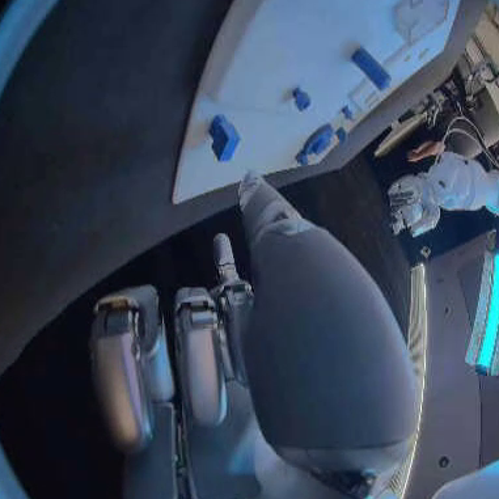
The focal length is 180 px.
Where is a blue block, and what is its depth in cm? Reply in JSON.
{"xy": [224, 136], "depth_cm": 11.2}
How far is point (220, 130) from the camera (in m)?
0.114
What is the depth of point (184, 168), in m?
0.143
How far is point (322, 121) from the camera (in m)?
0.232
